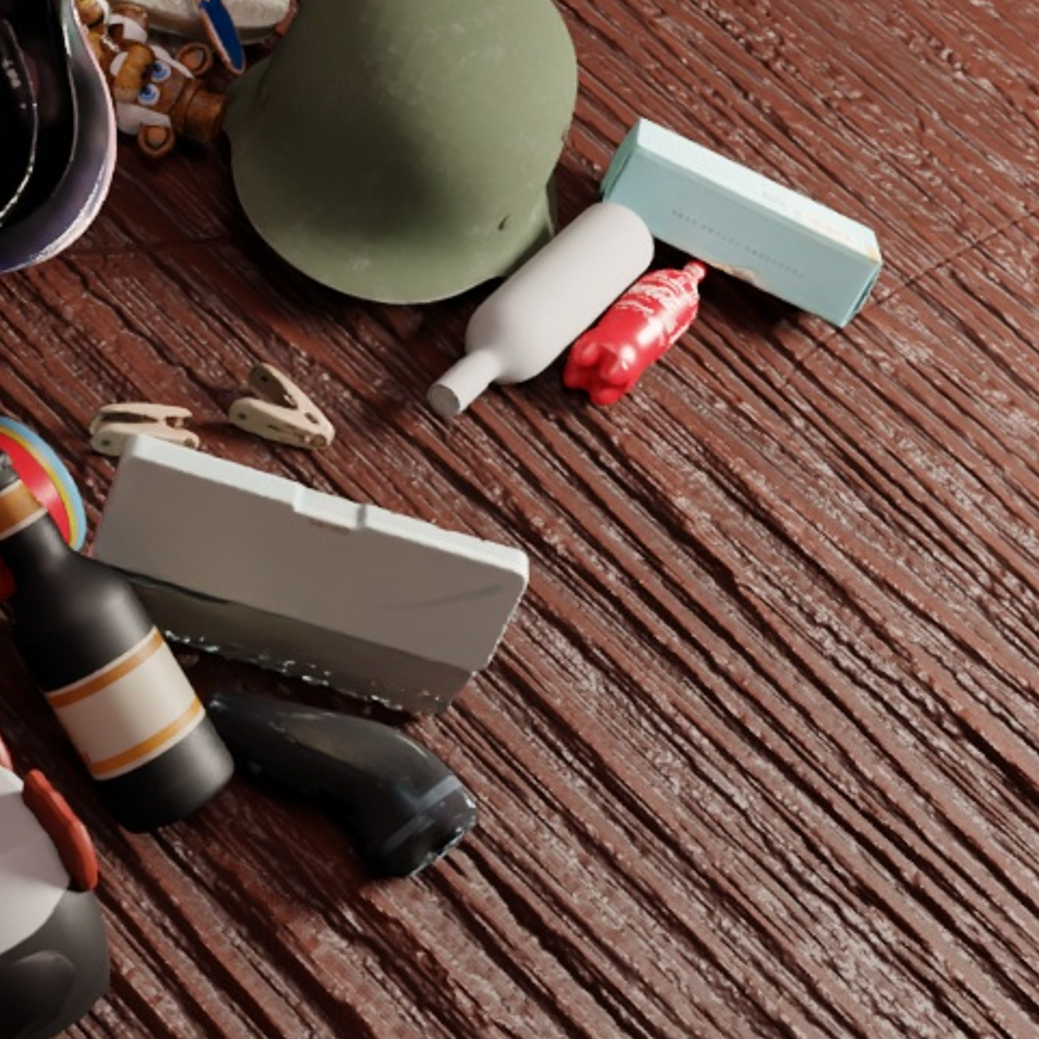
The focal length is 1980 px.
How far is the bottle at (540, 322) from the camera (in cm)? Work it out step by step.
Edges: (436, 413), (636, 214)
True size: about 16.6 cm
Apparent size = sqrt((636 - 436)^2 + (413 - 214)^2) = 282 px
Distance = focal length * true size / apparent size = 1980 * 16.6 / 282 = 116.6 cm
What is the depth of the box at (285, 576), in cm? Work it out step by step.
Edges: (102, 520), (501, 642)
True size: about 19.8 cm
Apparent size = sqrt((501 - 102)^2 + (642 - 520)^2) = 417 px
Distance = focal length * true size / apparent size = 1980 * 19.8 / 417 = 94.0 cm
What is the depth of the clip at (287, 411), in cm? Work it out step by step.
Edges: (247, 383), (334, 436)
True size: about 5.6 cm
Apparent size = sqrt((334 - 247)^2 + (436 - 383)^2) = 102 px
Distance = focal length * true size / apparent size = 1980 * 5.6 / 102 = 108.7 cm
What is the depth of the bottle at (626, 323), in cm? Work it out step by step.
Edges: (702, 262), (576, 390)
True size: about 10.8 cm
Apparent size = sqrt((702 - 576)^2 + (390 - 262)^2) = 180 px
Distance = focal length * true size / apparent size = 1980 * 10.8 / 180 = 118.8 cm
